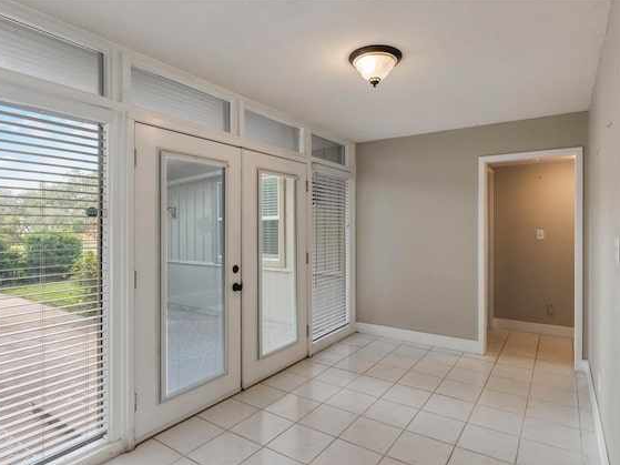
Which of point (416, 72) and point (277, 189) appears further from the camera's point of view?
point (277, 189)

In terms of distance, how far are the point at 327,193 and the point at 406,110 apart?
131 cm

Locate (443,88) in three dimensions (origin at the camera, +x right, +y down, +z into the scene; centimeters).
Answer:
(105, -114, 288)

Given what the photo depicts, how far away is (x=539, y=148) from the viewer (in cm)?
362

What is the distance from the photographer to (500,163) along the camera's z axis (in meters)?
4.28

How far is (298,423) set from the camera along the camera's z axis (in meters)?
2.61

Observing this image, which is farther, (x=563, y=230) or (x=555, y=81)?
(x=563, y=230)

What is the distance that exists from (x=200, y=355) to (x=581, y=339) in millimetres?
3487

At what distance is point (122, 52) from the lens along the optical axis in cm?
229

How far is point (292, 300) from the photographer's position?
3716 millimetres

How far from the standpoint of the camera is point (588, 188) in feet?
10.9

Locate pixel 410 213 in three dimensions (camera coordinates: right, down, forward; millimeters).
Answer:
(1204, -224, 4369)

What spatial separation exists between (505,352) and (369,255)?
1.85m

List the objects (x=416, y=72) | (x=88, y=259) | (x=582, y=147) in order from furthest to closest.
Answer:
(x=582, y=147) → (x=416, y=72) → (x=88, y=259)

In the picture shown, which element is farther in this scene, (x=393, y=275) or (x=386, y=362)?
(x=393, y=275)

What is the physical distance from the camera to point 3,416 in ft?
5.94

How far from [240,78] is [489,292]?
408 centimetres

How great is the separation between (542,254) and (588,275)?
1259 millimetres

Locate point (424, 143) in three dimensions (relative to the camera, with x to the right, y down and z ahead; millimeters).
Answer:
(1334, -1033, 4270)

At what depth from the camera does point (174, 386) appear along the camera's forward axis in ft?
8.60

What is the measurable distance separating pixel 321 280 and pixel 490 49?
2736mm

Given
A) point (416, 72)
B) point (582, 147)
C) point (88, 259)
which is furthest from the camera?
point (582, 147)

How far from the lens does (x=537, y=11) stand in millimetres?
1855
